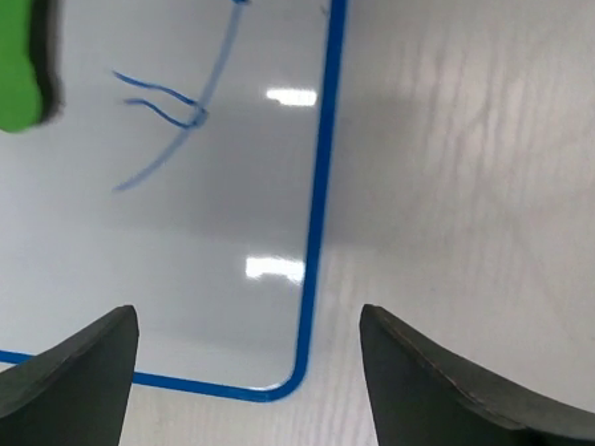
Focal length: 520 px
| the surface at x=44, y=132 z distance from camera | 7.6 in |
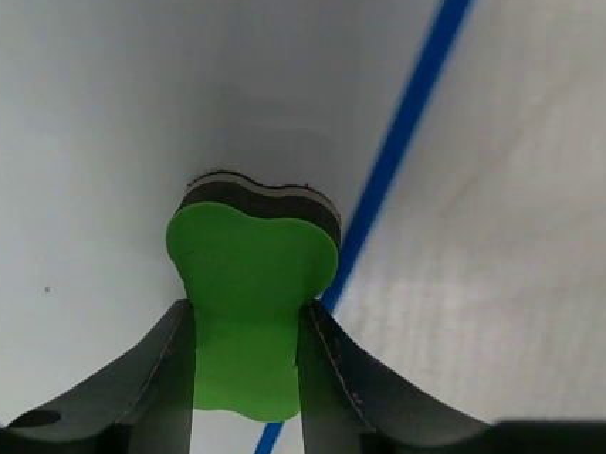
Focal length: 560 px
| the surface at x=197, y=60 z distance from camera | 4.8 in |
